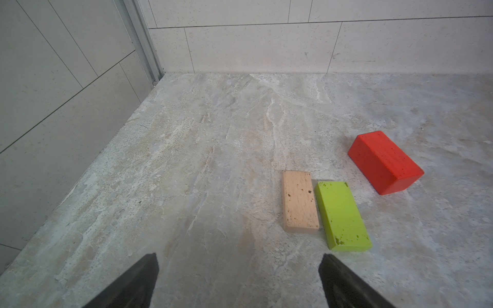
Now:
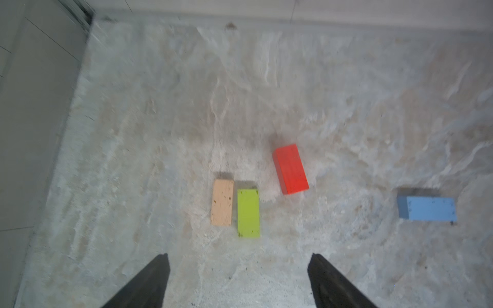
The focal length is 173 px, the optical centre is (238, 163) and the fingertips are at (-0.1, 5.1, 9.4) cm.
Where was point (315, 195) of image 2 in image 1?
[429, 197]
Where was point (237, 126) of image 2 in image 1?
[298, 130]
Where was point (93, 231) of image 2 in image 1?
[108, 239]
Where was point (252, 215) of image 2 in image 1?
[350, 214]
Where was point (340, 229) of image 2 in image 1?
out of view
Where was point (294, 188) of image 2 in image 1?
[403, 172]
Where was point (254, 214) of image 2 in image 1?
[353, 212]
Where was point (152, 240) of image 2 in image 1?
[193, 256]
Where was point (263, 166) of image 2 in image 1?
[340, 165]
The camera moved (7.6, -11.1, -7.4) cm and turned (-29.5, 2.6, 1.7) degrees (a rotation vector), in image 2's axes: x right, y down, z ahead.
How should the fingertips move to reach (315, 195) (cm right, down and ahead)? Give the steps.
In image 1: (429, 197)
Lens distortion: small
With the camera's turn undone = (429, 197) rotated by (29.5, -2.6, -1.7) degrees = (419, 100)
Shift in x = 419 - 315 = 104 px
Pixels from centre = 419 - 238 = 181 px
Depth = (focal length × move right - pixels from centre × move ahead) / shift = (173 × 7.6 - 181 × (-7.4)) / 104 = (1314.8 - (-1339.4)) / 104 = 2654.2 / 104 = 25.5 cm
Right of the camera ≈ 11.5 cm
Down from the camera ≈ 4.5 cm
From the fingertips = (right, down, depth) - fingertips = (11.5, 4.5, 25.5) - (-0.1, 5.1, 9.4) = (11.6, -0.6, 16.1) cm
Between the fingers? no
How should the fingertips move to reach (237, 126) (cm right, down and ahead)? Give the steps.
In image 1: (298, 130)
Lens distortion: small
With the camera's turn undone = (298, 130) rotated by (29.5, -2.6, -1.7) degrees = (302, 16)
Shift in y = 16 - 126 = -110 px
Pixels from centre = 16 - 163 = -147 px
Depth = (focal length × move down - pixels from centre × move ahead) / shift = (173 × (-11.1) - (-147) × (-7.4)) / (-110) = (-1920.3 - 1087.8) / (-110) = -3008.1 / (-110) = 27.3 cm
Right of the camera ≈ -0.2 cm
Down from the camera ≈ -5.5 cm
From the fingertips = (right, down, depth) - fingertips = (-0.2, -5.5, 27.3) - (-0.1, 5.1, 9.4) = (-0.1, -10.6, 17.9) cm
Between the fingers? no
